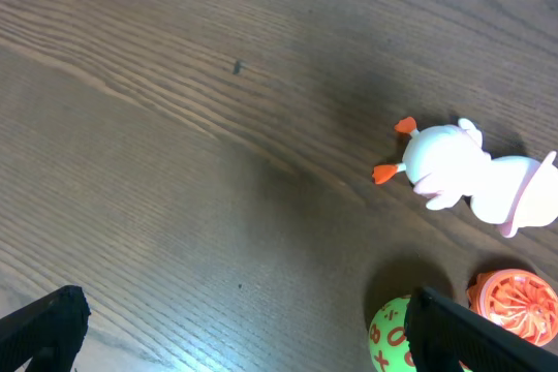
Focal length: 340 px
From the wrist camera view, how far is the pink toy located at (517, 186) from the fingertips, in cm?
23.4 cm from the fingertips.
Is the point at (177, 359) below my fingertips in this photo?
Yes.
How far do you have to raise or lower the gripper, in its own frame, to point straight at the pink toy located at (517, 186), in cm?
It's 2.8 cm down.
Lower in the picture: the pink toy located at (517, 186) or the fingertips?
In the picture, the fingertips appear lower than the pink toy located at (517, 186).
